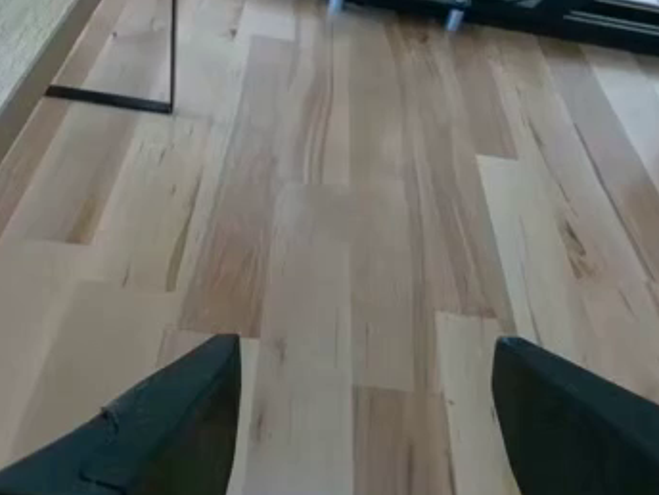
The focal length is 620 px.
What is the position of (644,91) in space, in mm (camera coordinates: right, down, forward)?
(270, -134, 534)

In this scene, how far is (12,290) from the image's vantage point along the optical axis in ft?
0.928

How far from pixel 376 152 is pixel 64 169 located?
0.622 ft

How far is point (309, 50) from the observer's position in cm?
48.3

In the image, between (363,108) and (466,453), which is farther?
(363,108)

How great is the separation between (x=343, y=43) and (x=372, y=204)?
0.622 feet

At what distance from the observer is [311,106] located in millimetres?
431

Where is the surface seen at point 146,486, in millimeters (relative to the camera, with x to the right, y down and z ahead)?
(-18, 23, 60)

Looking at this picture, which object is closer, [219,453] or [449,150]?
[219,453]

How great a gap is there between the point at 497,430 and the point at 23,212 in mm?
256

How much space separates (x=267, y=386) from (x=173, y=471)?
20.8cm

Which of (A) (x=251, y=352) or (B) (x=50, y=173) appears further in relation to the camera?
(B) (x=50, y=173)

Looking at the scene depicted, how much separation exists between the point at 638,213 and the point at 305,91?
24.0cm

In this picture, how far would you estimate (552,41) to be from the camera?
1.869 feet

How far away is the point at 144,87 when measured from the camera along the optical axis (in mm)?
411

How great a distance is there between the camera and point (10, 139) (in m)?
0.154

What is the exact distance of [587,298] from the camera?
34.6 centimetres

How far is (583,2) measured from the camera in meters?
0.557

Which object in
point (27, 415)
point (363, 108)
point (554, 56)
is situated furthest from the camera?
point (554, 56)

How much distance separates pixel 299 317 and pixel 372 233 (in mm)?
76

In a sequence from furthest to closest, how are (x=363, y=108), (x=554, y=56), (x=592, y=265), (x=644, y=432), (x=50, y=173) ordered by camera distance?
(x=554, y=56), (x=363, y=108), (x=592, y=265), (x=50, y=173), (x=644, y=432)

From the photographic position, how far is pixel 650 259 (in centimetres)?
37.9

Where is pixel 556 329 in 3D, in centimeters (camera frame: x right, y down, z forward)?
(11.9, 4.3, 32.6)
